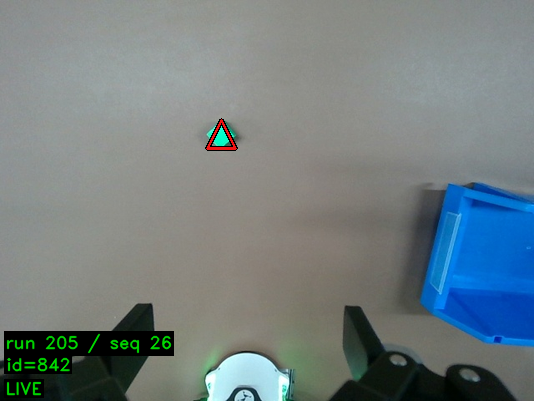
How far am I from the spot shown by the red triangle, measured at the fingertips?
Roughly 17.1 inches.
